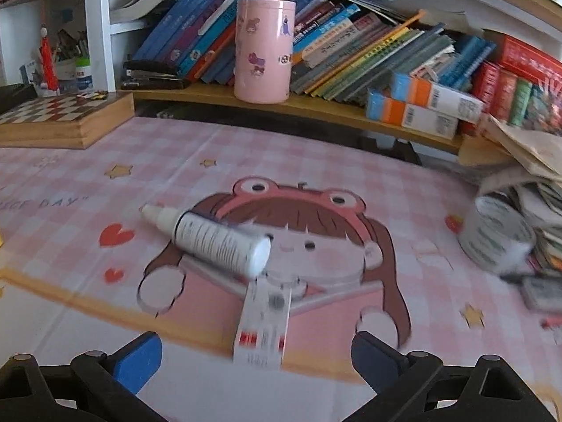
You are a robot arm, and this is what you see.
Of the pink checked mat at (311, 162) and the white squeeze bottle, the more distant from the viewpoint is the pink checked mat.
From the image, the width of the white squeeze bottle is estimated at 31mm.
